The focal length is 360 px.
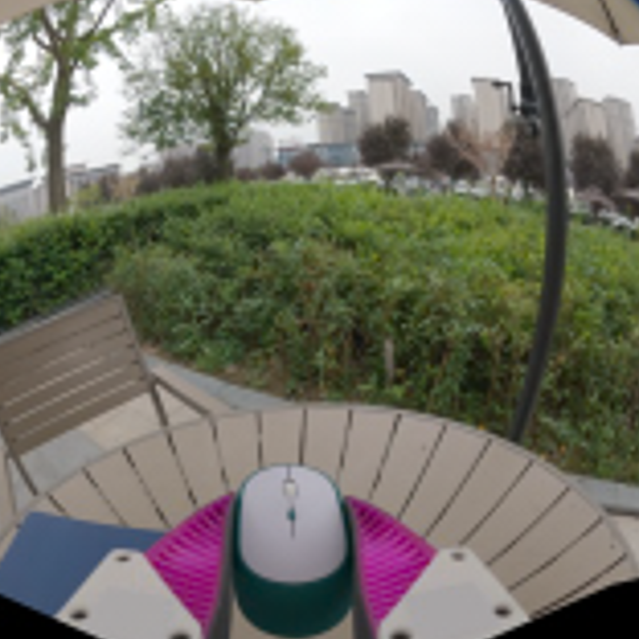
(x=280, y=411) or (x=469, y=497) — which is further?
(x=280, y=411)

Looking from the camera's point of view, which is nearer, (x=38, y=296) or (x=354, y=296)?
(x=354, y=296)

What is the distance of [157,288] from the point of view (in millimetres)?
2279

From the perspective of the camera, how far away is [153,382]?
0.895 meters

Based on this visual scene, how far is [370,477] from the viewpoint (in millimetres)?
391

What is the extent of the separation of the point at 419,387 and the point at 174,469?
4.365ft

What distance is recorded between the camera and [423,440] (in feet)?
1.469

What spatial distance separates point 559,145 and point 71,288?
336.6 cm

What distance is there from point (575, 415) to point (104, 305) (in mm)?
1825

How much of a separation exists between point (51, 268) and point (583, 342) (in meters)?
3.648

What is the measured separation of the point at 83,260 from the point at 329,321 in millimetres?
2390

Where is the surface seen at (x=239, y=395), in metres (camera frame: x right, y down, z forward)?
(-0.422, 0.396, 1.837)

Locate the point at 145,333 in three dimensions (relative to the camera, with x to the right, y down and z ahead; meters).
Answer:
(-1.260, 0.078, 2.395)

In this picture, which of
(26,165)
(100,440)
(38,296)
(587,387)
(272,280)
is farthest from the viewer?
(26,165)

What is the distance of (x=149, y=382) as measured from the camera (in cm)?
88.6

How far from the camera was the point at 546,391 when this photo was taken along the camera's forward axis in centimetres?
130.8

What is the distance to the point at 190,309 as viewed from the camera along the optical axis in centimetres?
220.5

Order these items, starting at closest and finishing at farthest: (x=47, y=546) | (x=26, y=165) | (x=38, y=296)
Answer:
(x=47, y=546)
(x=38, y=296)
(x=26, y=165)

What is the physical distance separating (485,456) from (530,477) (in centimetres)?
7.1

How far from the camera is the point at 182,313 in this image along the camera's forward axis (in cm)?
222.5

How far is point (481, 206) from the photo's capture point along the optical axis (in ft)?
6.931

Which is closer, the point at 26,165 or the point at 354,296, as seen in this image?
the point at 354,296

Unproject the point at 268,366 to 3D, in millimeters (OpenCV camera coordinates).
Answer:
(-286, 261, 1991)
